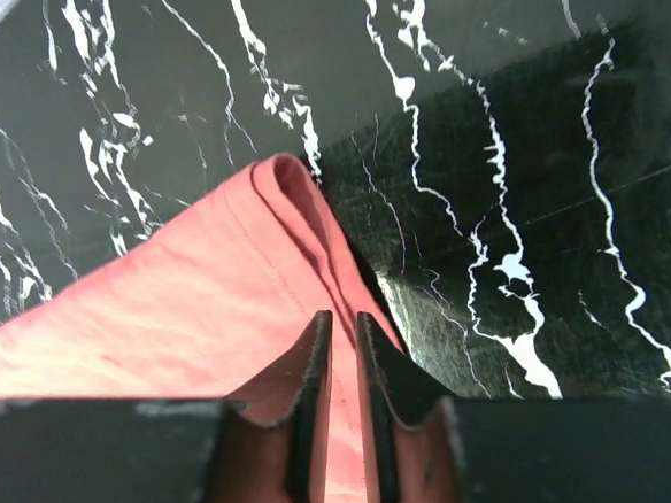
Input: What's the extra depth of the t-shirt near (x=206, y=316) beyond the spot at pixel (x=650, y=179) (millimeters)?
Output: 83
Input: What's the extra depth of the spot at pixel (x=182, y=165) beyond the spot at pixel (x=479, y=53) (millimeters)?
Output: 68
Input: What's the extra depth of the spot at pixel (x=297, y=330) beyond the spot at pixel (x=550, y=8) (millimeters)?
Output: 60
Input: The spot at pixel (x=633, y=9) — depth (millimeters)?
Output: 116
